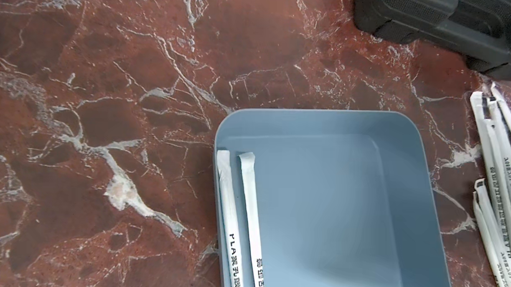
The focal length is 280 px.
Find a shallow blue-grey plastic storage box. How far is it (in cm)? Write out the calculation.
Pixel: (349, 230)
Edges: (244, 271), (438, 229)
Size in the image = sqrt((438 - 244)^2 + (271 - 229)^2) = 198 px
Real size ≈ 16.3 cm
Depth = focal length * real size / size in the image = 280 * 16.3 / 198 = 23.1 cm
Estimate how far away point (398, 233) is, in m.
0.257
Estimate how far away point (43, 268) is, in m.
0.190
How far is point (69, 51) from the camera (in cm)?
22.2
